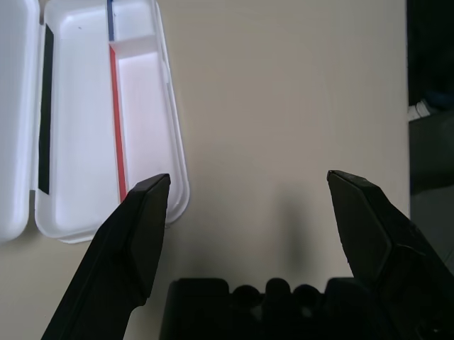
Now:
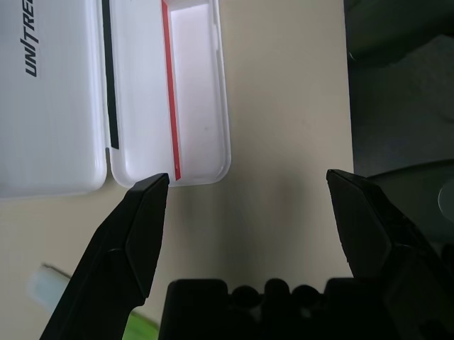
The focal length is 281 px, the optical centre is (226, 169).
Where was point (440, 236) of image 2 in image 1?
out of view
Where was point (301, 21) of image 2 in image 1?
[364, 126]
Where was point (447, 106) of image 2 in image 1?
hidden
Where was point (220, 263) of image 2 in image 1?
out of view
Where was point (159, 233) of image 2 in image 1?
on the gripper
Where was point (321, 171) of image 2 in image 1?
hidden
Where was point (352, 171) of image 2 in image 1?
hidden
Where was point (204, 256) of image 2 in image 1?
out of view
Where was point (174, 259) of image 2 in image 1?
out of view
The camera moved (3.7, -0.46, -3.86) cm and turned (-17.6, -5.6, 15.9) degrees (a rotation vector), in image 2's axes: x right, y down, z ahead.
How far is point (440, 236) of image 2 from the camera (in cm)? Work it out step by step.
Same point in image 1: out of view, so can't triangulate
Depth ≈ 29.1 cm
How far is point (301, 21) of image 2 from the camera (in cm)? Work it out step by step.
Same point in image 1: (364, 126)
Lens distortion: small
Without the rotation = (364, 126) rotated by (17.6, 5.6, -15.9) degrees = (387, -24)
Parallax in x = 387 − 301 = 86 px
Pixels from centre = 387 − 226 = 161 px
Depth = (focal length × move right − pixels from centre × move ahead) ÷ parallax = (281 × 3.7 − 161 × (-3.86)) ÷ 86 = (1039.7 − (-621.46)) ÷ 86 = 1661.16 ÷ 86 = 19.3 cm
